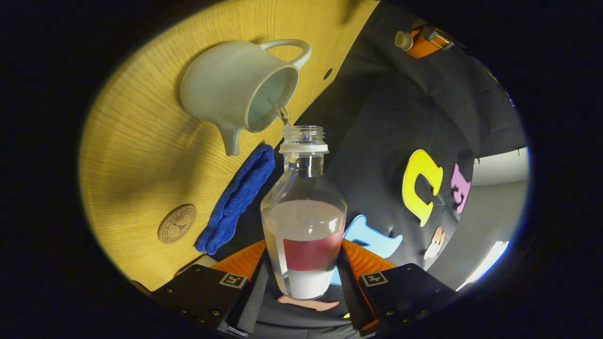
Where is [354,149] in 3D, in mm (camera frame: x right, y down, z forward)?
(172, -90, 468)

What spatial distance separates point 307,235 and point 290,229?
0.010 meters

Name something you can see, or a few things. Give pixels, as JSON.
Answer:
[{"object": "round wooden coaster", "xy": [177, 223]}, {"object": "teapot lid", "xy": [402, 40]}, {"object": "pale teapot", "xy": [237, 87]}, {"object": "clear water bottle", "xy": [304, 221]}, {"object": "wooden table", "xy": [141, 155]}, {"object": "blue cloth", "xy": [237, 197]}]

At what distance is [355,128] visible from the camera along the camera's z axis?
0.482m

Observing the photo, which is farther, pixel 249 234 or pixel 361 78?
pixel 361 78

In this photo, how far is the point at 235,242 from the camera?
1.366 feet

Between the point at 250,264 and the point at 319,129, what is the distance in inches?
4.51

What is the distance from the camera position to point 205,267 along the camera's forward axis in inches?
2.44

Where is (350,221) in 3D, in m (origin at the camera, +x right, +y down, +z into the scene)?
(0.152, 0.172, 0.437)

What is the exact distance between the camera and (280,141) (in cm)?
48.8

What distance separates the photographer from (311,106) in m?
0.494

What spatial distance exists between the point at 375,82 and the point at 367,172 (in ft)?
1.591

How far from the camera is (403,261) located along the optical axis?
0.471m

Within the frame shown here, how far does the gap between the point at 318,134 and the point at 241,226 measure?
44.4 centimetres

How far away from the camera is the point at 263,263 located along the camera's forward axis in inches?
3.43

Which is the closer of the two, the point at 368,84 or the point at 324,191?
the point at 324,191

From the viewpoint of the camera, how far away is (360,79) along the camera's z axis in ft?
1.688

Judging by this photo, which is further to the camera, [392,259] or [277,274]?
[392,259]
